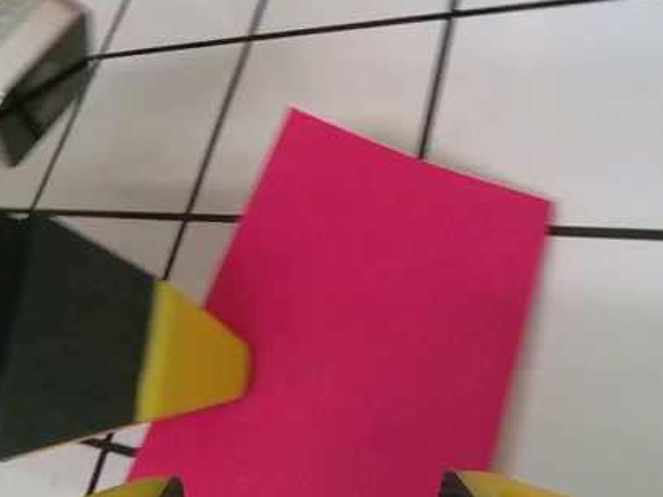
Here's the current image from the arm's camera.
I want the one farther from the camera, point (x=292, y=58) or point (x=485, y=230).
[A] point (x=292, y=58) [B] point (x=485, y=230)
A
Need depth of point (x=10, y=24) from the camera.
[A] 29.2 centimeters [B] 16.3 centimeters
B
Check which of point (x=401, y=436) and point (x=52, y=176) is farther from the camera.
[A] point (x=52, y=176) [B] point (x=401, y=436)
A
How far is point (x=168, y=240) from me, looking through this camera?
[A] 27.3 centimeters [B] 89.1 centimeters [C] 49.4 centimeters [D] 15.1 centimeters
A
